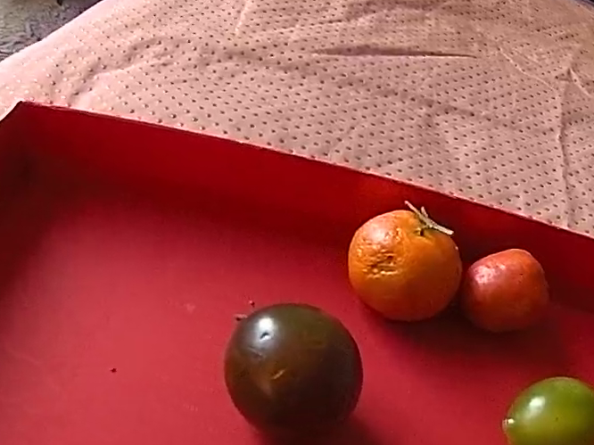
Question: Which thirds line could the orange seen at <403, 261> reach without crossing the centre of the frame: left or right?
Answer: right

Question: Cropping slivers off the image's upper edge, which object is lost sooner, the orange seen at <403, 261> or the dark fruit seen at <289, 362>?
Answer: the orange

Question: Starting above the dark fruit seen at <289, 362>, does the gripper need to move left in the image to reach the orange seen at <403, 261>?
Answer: no

